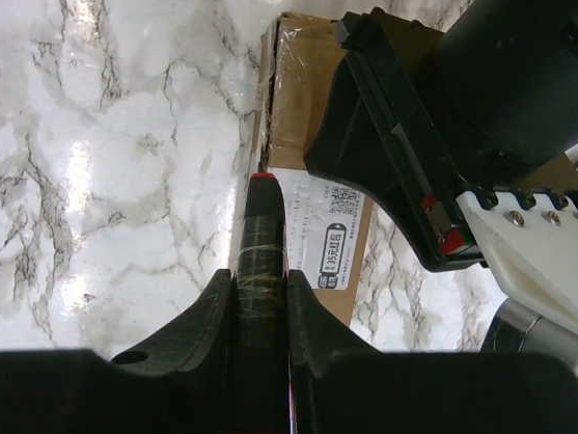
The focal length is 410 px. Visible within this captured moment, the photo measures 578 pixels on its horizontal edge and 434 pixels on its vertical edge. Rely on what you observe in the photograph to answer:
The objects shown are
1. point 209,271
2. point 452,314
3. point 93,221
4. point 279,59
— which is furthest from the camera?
point 452,314

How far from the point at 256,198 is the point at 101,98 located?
17.2 centimetres

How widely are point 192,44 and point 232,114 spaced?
0.054m

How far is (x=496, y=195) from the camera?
121 millimetres

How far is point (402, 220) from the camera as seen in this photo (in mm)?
152

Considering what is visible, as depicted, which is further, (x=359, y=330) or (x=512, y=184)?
(x=359, y=330)

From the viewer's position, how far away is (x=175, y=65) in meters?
0.280

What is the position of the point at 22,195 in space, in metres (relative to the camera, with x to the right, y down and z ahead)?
(-0.190, -0.015, 0.284)

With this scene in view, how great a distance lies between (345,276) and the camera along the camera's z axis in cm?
26.9

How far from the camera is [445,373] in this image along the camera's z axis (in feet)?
0.108

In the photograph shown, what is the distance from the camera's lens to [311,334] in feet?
0.282

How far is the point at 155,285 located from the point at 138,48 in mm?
175

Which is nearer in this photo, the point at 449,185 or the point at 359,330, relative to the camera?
the point at 449,185

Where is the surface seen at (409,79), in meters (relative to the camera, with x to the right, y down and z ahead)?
(0.039, -0.045, 0.134)

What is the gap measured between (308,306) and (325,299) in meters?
0.170

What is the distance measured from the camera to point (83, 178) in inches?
11.37

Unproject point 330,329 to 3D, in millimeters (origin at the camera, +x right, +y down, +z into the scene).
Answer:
(9, 25, 89)

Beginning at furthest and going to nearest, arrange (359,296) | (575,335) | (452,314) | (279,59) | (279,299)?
(452,314) > (359,296) > (279,59) > (279,299) > (575,335)

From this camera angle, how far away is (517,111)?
12.0 centimetres

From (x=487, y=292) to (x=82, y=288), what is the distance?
1.171 ft

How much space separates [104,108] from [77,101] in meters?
0.018

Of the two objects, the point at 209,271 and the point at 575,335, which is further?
the point at 209,271

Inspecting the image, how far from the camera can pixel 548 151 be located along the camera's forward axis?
12.9cm
